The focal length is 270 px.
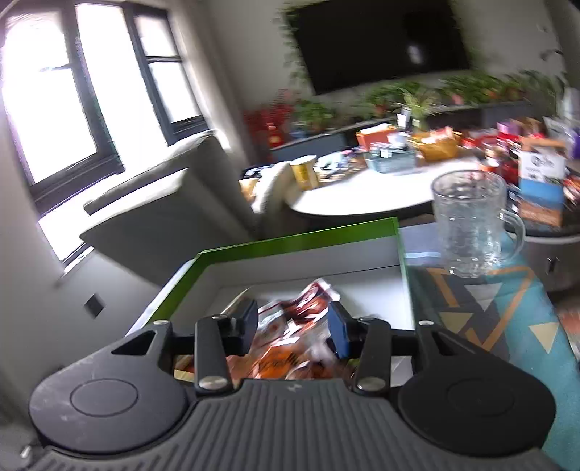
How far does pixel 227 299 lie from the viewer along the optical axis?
0.38m

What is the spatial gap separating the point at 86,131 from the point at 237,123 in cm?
143.5

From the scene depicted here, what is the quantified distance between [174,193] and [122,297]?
0.94 m

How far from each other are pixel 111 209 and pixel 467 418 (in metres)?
0.85

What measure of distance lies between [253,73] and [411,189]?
2.24m

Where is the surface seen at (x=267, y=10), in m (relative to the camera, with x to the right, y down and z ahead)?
(-0.233, -2.177, 1.846)

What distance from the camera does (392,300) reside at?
10.81 inches

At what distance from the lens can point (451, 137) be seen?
775 mm

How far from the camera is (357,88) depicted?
215.8cm

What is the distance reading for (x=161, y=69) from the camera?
174.1 centimetres

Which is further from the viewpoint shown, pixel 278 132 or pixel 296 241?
pixel 278 132

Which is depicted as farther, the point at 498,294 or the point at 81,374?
the point at 498,294

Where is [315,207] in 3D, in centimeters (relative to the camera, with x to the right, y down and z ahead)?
(7.2, -10.4, 83.9)

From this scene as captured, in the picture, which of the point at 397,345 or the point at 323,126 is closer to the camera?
the point at 397,345

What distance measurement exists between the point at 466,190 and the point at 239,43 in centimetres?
272.9

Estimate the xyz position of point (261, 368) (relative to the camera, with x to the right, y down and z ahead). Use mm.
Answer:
(-27, 112, 216)

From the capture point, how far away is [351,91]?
2181 mm

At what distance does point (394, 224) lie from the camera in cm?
27.6

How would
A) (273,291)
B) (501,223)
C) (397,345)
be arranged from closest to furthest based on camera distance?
(397,345), (501,223), (273,291)

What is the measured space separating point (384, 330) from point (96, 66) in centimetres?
204.5

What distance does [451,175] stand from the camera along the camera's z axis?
26.1 cm

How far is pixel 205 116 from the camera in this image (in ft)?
7.22

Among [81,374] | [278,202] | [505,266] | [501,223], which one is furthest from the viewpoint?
[278,202]
